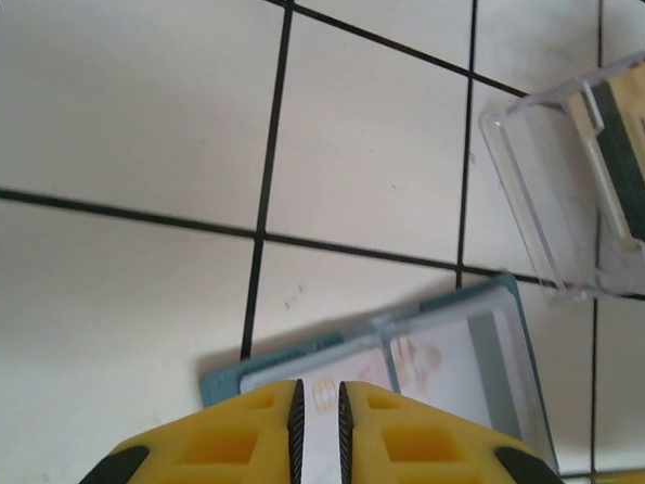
Which is the far one, the surface at (485, 340) or the surface at (105, 89)?
surface at (485, 340)
Between the surface at (551, 0) and the surface at (485, 340), what's the distance? Use centimeters. No need to be exact. Digits only.
21
Which would the camera see as farther away: the surface at (119, 328) or the surface at (246, 134)?
surface at (246, 134)
What distance separates the surface at (163, 320) from the camera? Use centimeters. No need to be exact. Digits only.
15
Tell me the distance from the camera to the surface at (312, 397). Use centimeters. No need to be exact. Digits only.
16
